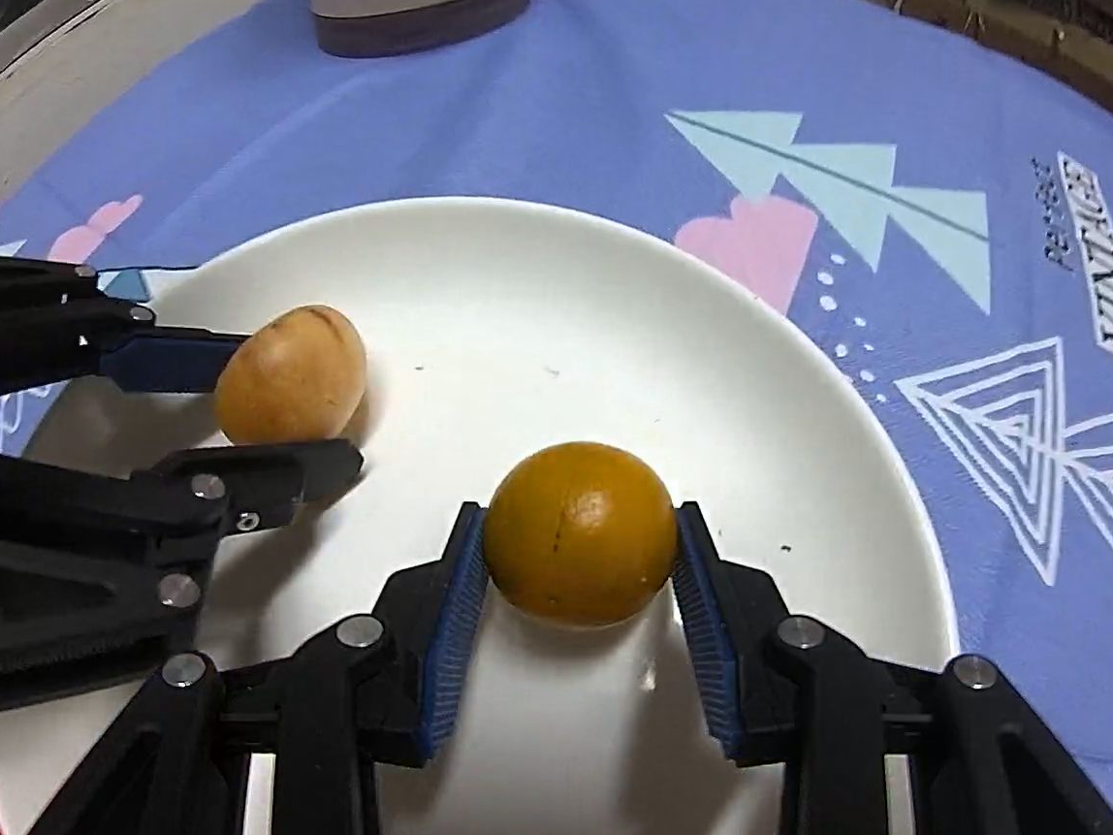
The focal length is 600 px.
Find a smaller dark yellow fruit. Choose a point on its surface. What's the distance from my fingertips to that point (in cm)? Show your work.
Where the fingertips would meet: at (581, 537), depth ~ 12.9 cm
Smaller dark yellow fruit: at (578, 524), depth ~ 9.9 cm
Ahead = object depth - fingertip depth = 9.9 - 12.9 = -3.0 cm
Right of the fingertips ~ -0.1 cm
Down from the fingertips ~ -1.1 cm
Straight-line distance = sqrt(ahead**2 + right**2 + down**2) = sqrt((-3.0)**2 + (-0.1)**2 + (-1.1)**2) = 3.2 cm
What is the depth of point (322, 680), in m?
0.063
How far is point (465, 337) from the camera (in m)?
0.176
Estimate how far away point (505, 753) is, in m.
0.115
